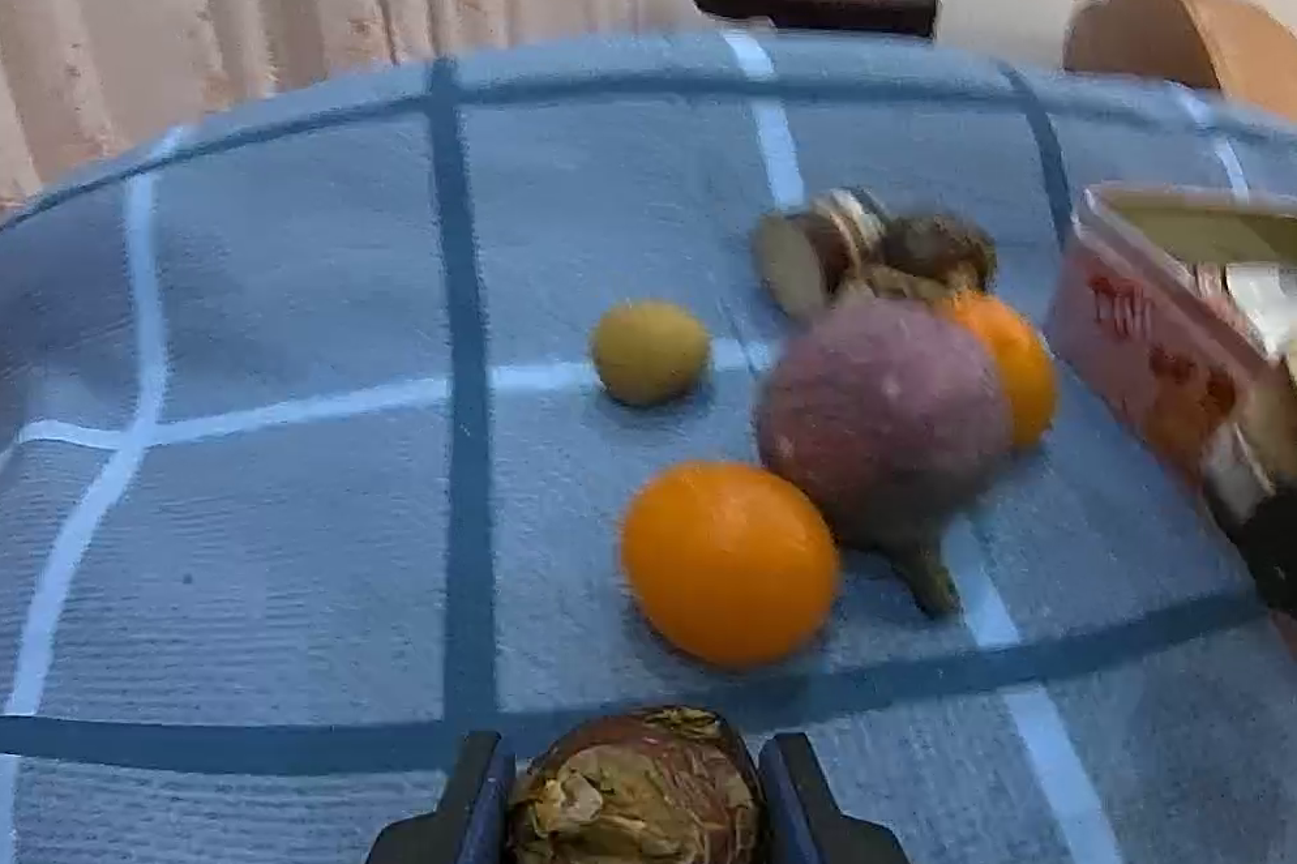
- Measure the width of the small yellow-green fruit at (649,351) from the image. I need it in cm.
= 3.0
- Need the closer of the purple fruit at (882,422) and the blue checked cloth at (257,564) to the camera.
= purple fruit
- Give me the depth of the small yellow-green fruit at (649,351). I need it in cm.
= 18.7
